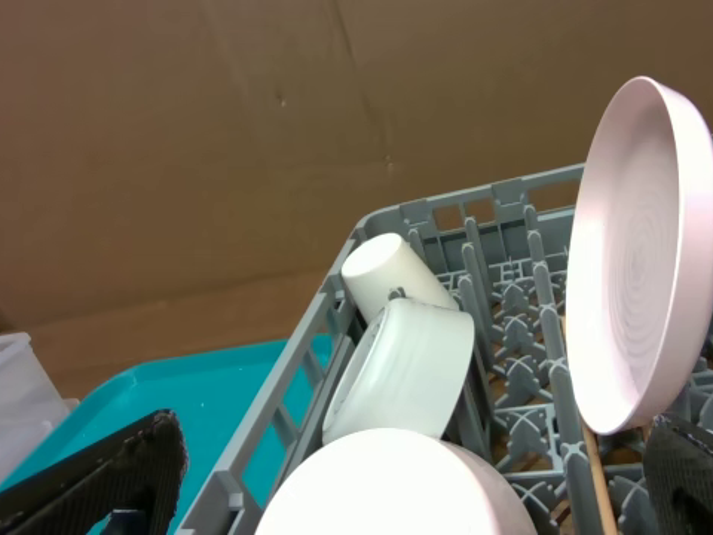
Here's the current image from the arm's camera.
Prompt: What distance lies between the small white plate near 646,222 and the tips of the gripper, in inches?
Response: 8.7

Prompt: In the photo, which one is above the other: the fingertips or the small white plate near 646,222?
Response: the small white plate near 646,222

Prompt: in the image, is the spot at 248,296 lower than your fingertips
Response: no

